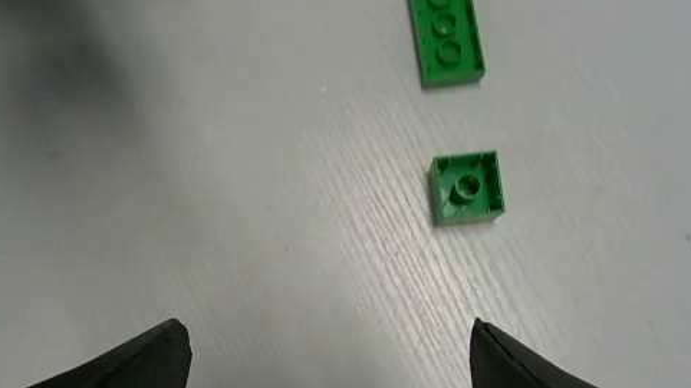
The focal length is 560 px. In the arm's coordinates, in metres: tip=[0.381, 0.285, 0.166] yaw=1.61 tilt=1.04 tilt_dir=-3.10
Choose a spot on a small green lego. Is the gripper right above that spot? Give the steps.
Small green lego: pixel (469, 194)
Spot straight below the gripper: (341, 346)
Error right in the image ≈ 0.065 m
Error up in the image ≈ 0.077 m
Image right, in the arm's axes = (cos(yaw), sin(yaw)) = (cos(1.61), sin(1.61)) = (-0.039, 0.999)
Image up, in the arm's axes = (-sin(yaw), cos(yaw)) = (-0.999, -0.039)
Move = error right × image right + error up × image up = 0.065 × (-0.039, 0.999) + 0.077 × (-0.999, -0.039) = (-0.079, 0.062) m
Target = tip + move = (0.381, 0.285) + (-0.079, 0.062) = (0.302, 0.347) m
Length of the move = √((-0.079)² + 0.062²) = 0.100 m
Lined up (within 0.02 m)? 0.100 ≥ 0.02, so no
